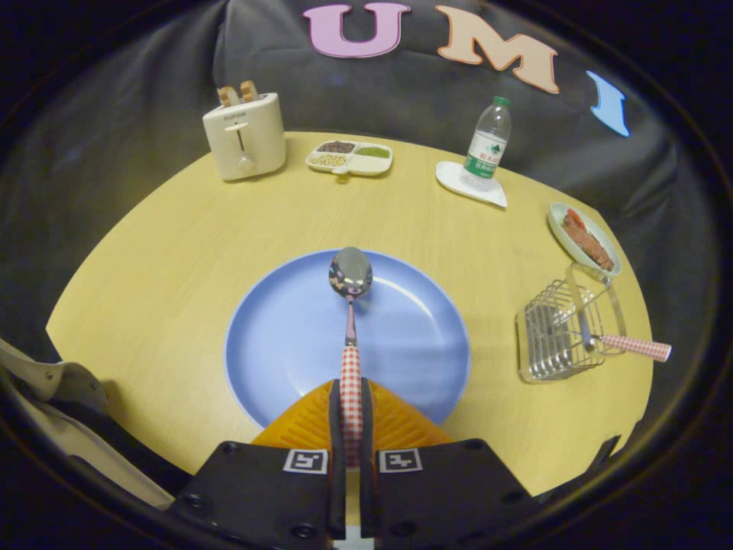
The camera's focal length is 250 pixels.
Need depth of the holder at pixel 554,341 from the camera. Round it.
Answer:
0.17 m
Not the pixel distance, the real one: how far is the holder at pixel 554,341 from pixel 400,138? Round it.
Answer:
0.65 m
From the camera, how far is the plate at pixel 287,336? Round it.
Answer:
0.22 m
Could you check which is nearer to the camera, pixel 400,138 or pixel 534,241?
Answer:
pixel 534,241
